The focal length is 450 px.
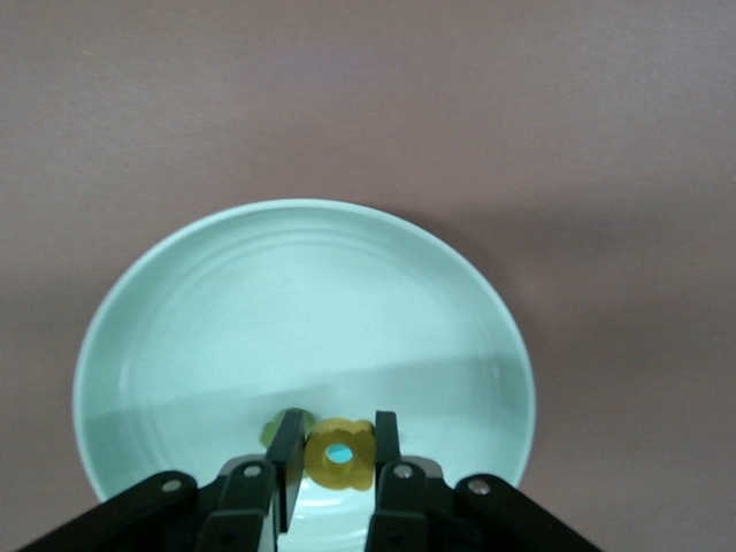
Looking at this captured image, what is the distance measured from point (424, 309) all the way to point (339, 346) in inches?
1.71

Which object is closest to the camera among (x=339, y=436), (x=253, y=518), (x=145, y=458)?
(x=253, y=518)

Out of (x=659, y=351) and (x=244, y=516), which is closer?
(x=244, y=516)

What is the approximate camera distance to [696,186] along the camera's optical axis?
0.200 m

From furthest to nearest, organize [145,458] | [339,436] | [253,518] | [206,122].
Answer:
[145,458]
[206,122]
[339,436]
[253,518]

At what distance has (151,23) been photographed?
0.594 ft

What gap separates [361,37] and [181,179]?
0.099 meters

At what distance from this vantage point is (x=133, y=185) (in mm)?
195

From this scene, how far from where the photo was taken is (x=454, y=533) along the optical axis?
10.5cm

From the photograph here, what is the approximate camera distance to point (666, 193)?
0.658ft

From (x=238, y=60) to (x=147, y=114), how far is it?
1.79 inches

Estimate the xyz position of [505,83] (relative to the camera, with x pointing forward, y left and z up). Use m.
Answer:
(0.189, -0.057, 0.083)

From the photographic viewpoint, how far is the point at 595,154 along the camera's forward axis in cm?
19.6

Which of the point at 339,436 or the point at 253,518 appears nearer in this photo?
the point at 253,518

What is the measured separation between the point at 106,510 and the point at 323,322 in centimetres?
11.7

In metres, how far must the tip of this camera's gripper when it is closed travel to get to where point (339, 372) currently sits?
0.051

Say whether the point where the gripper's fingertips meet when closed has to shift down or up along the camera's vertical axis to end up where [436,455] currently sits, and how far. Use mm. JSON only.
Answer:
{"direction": "down", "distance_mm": 29}

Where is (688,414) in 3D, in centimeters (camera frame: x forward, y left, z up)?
(22.5, -16.2, -7.0)

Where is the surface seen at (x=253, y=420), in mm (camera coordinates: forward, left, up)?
(217, 57, -70)

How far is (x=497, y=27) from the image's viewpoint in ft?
0.604

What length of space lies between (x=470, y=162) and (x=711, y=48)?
0.111 meters

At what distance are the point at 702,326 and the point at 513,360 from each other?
0.103 meters

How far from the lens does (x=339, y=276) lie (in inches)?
7.92

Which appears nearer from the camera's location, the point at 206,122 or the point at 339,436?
the point at 339,436

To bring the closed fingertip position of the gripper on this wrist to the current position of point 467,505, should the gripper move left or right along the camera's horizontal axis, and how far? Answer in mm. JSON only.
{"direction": "right", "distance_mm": 34}

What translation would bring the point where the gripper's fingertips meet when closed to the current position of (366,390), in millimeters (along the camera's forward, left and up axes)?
(51, -9, 5)

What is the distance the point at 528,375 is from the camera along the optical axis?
7.50 inches
